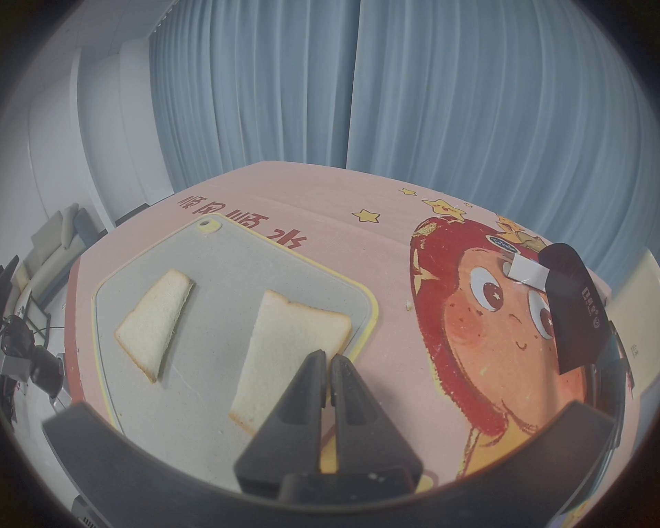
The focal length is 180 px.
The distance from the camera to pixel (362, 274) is 15.0 cm.
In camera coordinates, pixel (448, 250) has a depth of 18.4 cm.
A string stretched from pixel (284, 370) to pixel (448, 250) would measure 20.3 cm.
